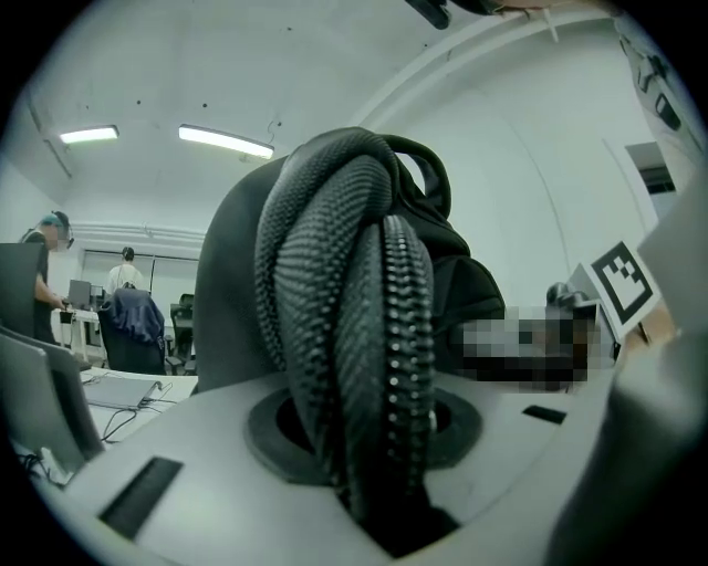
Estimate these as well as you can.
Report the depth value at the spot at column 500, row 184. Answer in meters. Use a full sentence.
The spot at column 500, row 184 lies at roughly 0.73 m from the camera.
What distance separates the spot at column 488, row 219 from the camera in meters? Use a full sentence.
In camera coordinates, the spot at column 488, row 219 has a depth of 0.81 m.
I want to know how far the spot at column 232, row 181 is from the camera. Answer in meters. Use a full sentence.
From the lens, the spot at column 232, row 181 is about 2.13 m away.
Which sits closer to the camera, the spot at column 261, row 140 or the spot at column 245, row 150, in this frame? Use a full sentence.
Between the spot at column 245, row 150 and the spot at column 261, row 140, the nearer to the camera turns out to be the spot at column 245, row 150.
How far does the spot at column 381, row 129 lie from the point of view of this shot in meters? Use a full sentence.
Judging by eye, the spot at column 381, row 129 is 1.61 m from the camera.
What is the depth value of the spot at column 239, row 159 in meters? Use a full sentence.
The range from the camera to the spot at column 239, row 159 is 1.84 m.
